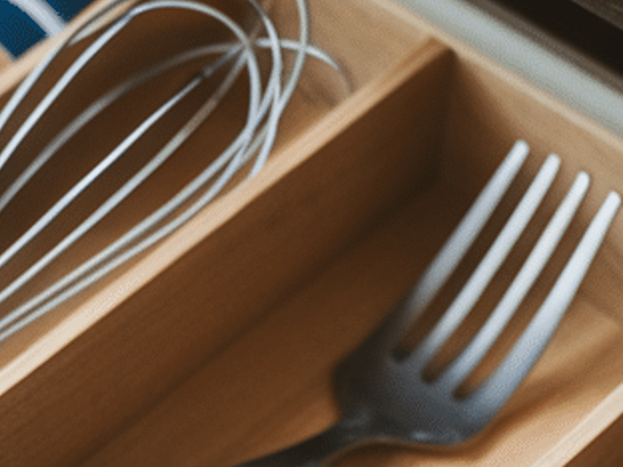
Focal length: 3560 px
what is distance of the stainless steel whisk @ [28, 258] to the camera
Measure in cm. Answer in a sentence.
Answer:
Looking through the camera, the stainless steel whisk @ [28, 258] is about 73 cm away.
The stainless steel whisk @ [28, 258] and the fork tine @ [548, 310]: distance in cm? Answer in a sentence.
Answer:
The vector from the stainless steel whisk @ [28, 258] to the fork tine @ [548, 310] has a length of 11 cm.
